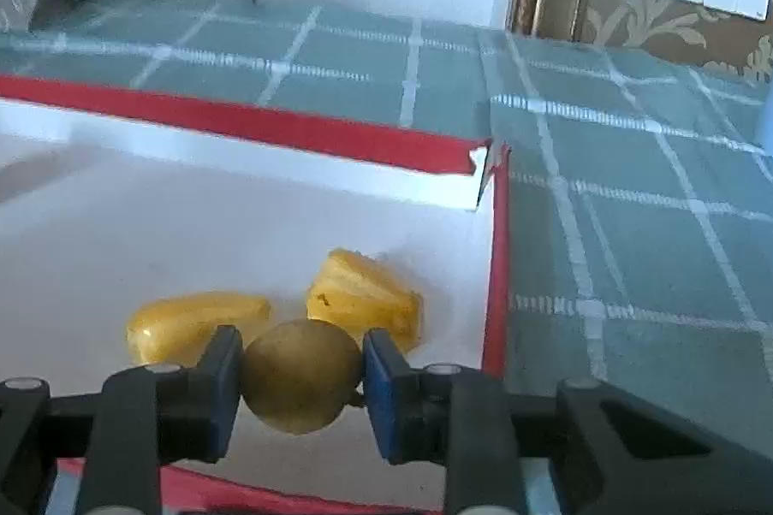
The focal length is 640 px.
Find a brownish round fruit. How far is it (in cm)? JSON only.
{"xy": [303, 369], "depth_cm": 12.3}
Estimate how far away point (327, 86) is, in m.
0.43
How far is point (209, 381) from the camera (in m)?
0.10
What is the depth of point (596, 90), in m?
0.46
